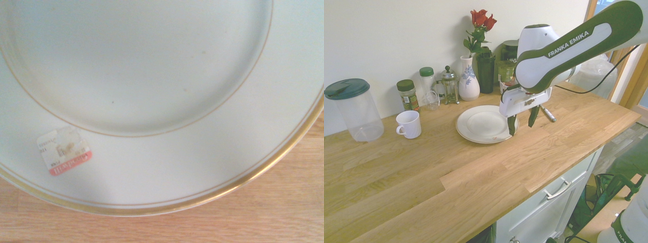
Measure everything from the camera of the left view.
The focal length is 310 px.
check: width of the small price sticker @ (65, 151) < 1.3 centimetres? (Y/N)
N
